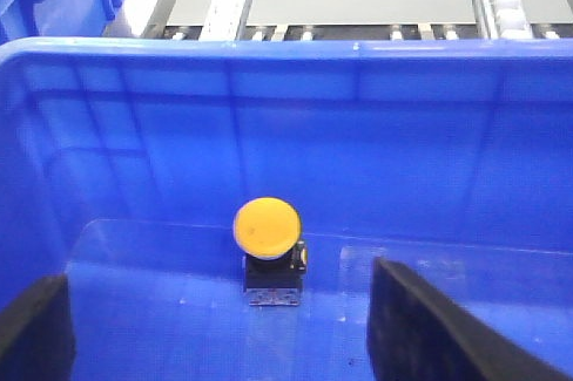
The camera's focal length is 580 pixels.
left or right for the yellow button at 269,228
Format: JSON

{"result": "right"}

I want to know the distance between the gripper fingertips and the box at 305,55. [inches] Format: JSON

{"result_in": 8.2}

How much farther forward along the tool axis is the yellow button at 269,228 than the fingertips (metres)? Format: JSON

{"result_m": 0.195}

